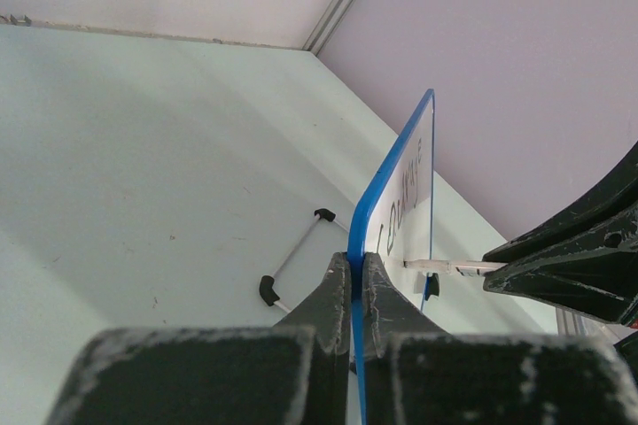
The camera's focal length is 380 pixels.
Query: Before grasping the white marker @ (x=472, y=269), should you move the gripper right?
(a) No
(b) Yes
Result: b
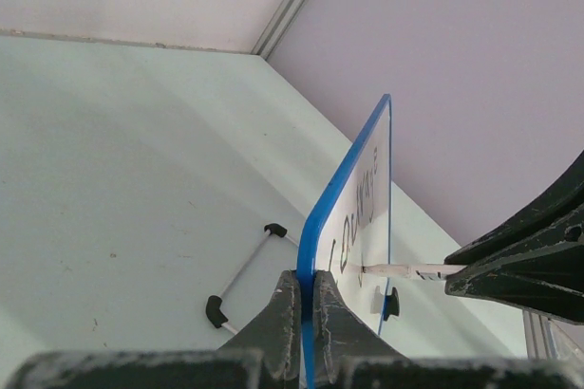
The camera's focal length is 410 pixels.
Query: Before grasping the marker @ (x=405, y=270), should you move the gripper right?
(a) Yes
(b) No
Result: a
